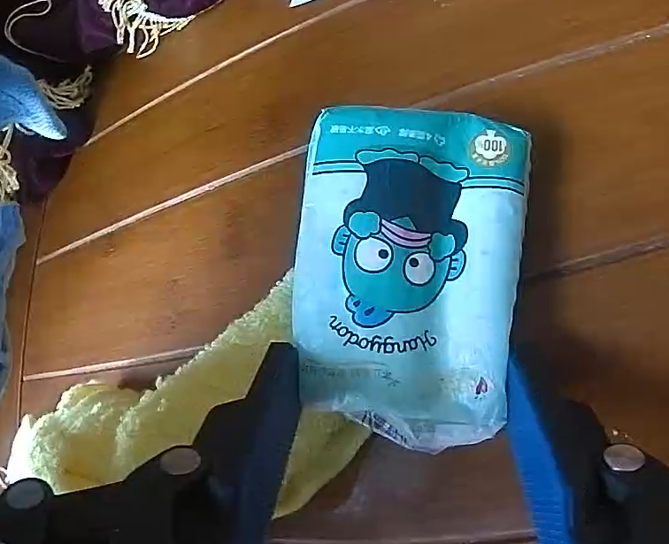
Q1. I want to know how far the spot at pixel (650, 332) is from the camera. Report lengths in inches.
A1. 4

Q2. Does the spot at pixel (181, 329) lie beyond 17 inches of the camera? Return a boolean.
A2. False

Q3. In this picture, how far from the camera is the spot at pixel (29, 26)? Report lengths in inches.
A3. 10

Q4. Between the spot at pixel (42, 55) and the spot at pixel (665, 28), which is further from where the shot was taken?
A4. spot at pixel (42, 55)

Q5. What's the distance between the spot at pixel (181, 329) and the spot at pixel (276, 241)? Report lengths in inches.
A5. 2

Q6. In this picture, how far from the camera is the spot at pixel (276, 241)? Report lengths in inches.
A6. 7

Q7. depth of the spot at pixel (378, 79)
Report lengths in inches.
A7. 7

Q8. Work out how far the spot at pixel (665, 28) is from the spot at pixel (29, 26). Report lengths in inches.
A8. 13

